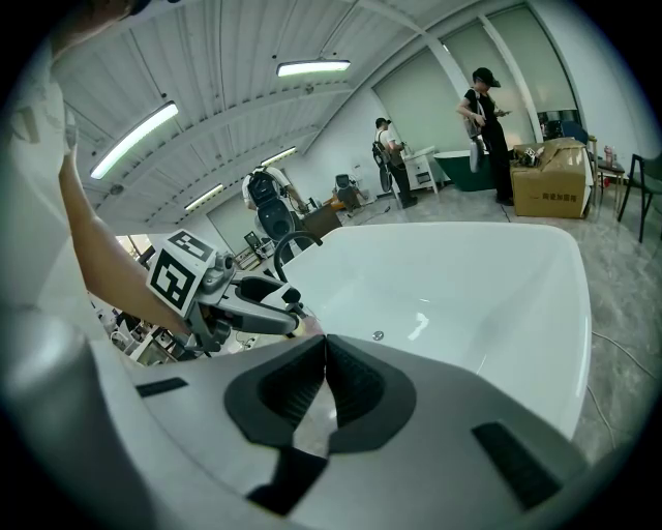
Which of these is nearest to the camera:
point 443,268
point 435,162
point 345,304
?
point 443,268

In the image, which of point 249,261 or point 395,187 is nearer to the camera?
point 395,187

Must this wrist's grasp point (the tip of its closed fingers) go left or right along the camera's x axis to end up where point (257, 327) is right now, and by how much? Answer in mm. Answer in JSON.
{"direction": "left", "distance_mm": 81}

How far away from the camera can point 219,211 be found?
4304 millimetres

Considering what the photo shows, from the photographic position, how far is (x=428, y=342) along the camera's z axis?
652mm

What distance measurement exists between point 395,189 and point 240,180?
4646 mm

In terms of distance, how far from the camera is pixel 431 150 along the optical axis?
2221 millimetres

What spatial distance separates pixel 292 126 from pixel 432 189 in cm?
388.7

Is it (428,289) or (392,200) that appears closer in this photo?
(428,289)

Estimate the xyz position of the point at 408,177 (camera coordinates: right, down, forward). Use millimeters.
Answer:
(1456, -1582, 2584)

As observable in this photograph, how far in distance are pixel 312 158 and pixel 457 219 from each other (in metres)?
5.329

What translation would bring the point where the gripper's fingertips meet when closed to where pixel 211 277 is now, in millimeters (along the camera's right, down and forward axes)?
(-138, -32, 56)

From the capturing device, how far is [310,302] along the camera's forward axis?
1241 mm

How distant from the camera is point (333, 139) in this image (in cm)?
400.3

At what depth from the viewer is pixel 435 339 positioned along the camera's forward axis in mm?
642

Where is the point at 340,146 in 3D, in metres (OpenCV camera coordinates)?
(0.283, -3.371, 3.996)

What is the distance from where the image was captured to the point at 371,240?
1044 millimetres

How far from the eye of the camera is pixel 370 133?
3.072 metres

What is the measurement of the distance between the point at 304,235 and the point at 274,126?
4.188m

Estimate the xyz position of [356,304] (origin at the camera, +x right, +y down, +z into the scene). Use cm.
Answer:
(18.8, 32.9, 113.8)

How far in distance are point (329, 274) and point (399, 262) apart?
59.1cm

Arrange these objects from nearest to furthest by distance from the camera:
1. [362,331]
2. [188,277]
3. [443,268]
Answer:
1. [188,277]
2. [443,268]
3. [362,331]

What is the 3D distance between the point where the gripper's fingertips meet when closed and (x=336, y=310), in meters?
1.137

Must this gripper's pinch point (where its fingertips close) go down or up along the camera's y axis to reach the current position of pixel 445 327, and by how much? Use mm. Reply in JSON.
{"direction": "down", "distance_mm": 285}

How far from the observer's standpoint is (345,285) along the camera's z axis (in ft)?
4.427

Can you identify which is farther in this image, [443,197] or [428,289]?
[443,197]

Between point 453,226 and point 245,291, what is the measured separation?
772 mm
